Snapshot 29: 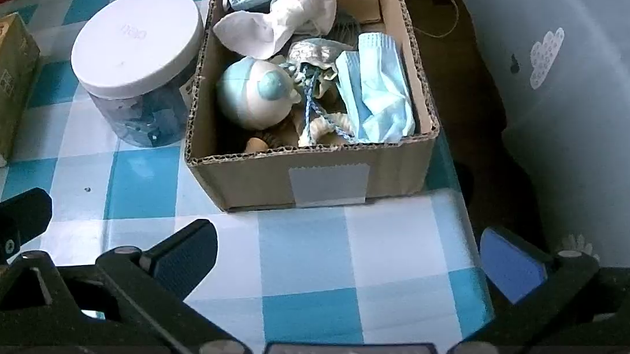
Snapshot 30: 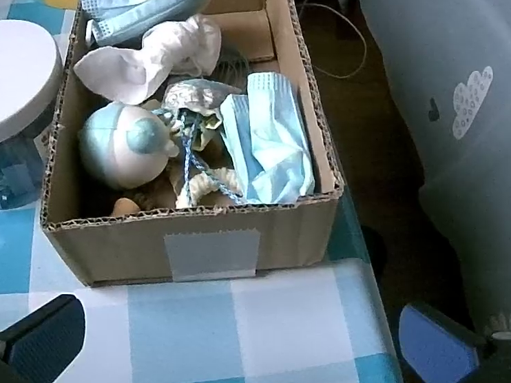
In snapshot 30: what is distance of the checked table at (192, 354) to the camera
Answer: About 242mm
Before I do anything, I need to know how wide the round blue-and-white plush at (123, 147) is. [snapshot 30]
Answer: About 49mm
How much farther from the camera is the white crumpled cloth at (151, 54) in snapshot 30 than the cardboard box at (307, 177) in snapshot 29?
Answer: 58mm
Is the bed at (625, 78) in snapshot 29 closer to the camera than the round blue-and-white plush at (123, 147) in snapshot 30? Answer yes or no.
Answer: No
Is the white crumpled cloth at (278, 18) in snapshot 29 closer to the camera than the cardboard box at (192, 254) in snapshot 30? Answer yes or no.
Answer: No
